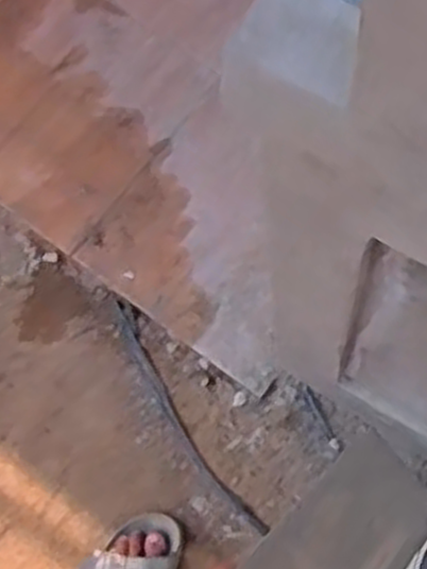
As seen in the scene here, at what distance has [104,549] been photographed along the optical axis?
3.842 feet

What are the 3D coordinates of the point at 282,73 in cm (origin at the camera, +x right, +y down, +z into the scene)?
(3.9, -12.2, 48.2)

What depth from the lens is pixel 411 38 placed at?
37.8cm

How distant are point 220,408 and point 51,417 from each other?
24.1 cm

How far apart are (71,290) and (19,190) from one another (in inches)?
7.13

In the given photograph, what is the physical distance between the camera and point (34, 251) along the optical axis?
1333 millimetres

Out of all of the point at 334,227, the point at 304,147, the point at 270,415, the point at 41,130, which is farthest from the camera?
the point at 41,130

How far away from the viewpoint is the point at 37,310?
1.32 m

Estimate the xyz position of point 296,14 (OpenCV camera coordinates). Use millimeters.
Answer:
(48, -158, 482)

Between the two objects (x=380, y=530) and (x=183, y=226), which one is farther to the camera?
(x=183, y=226)

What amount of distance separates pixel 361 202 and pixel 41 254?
33.58 inches

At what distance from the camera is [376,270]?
0.70 meters

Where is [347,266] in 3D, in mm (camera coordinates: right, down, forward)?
(108, -14, 682)

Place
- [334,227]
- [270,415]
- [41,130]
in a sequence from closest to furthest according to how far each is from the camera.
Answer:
1. [334,227]
2. [270,415]
3. [41,130]

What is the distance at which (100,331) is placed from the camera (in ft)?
4.25

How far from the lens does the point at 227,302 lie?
1261mm

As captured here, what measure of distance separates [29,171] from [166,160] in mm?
217

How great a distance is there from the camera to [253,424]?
1232 mm

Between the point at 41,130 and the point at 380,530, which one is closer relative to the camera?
the point at 380,530

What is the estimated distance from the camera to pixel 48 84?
4.532 ft

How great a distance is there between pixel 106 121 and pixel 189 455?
0.53m

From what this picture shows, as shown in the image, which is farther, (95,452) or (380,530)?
(95,452)

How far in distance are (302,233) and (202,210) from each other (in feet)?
2.03
